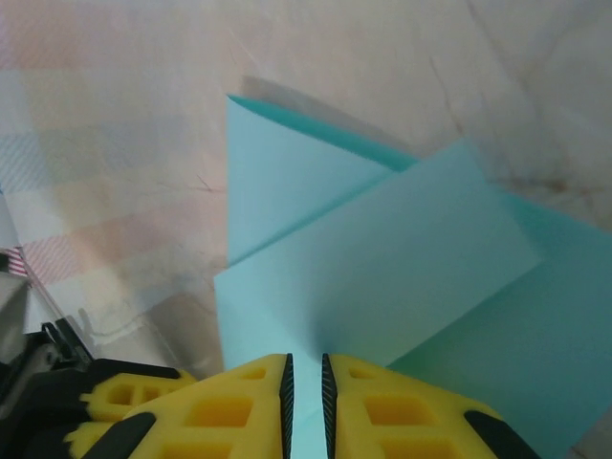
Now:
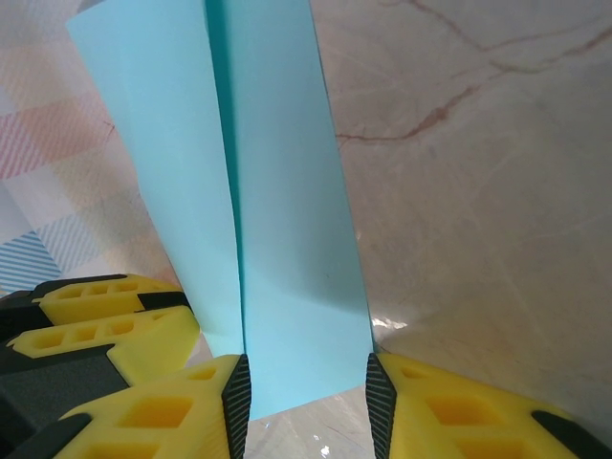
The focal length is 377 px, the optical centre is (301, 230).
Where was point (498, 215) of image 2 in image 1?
out of view
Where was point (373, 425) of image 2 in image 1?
on the gripper
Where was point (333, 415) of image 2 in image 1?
out of view
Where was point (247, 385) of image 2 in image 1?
on the gripper
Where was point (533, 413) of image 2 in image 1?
on the gripper
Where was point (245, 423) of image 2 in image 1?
on the gripper
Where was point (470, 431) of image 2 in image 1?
on the gripper
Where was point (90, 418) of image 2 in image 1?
on the gripper
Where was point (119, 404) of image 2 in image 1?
on the gripper
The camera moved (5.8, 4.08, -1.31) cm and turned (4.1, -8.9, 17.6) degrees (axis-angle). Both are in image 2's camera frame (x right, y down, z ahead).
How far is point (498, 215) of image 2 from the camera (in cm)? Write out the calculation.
Same point in image 1: out of view, so can't triangulate
Depth ≈ 5.4 cm
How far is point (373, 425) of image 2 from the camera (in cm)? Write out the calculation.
Same point in image 1: it moves with the camera, so can't triangulate
Depth ≈ 8.7 cm
